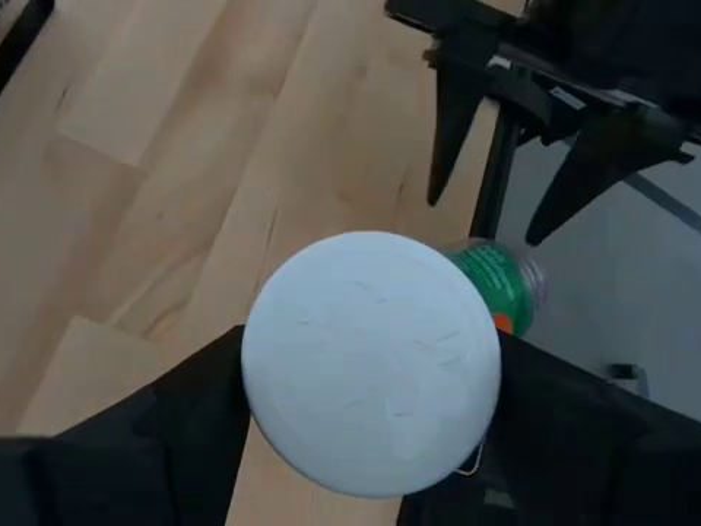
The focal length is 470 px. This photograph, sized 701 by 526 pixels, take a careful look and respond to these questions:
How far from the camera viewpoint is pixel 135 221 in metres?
0.235

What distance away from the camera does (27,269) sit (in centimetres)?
21.0

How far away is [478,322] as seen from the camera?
90mm

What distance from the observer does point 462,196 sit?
32.6 centimetres

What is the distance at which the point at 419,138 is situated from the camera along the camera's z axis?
320 millimetres

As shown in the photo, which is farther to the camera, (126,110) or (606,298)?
(606,298)

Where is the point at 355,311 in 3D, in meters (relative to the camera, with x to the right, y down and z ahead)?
(0.001, 0.009, 0.089)

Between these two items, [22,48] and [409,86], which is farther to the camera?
[409,86]

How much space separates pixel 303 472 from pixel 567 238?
163.2 cm

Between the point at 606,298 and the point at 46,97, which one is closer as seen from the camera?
the point at 46,97

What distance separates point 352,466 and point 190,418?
3.3 cm

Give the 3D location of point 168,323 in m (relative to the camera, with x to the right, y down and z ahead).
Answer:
(-0.092, 0.031, 0.232)

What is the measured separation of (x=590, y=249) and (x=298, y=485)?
1.581m

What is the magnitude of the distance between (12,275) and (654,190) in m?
2.050

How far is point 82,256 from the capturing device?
0.726ft

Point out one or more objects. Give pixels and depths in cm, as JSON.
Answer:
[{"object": "white round cap", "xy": [371, 364], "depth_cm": 8.6}]

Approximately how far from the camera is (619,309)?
159.0 cm

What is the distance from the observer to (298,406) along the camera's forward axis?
0.277 feet
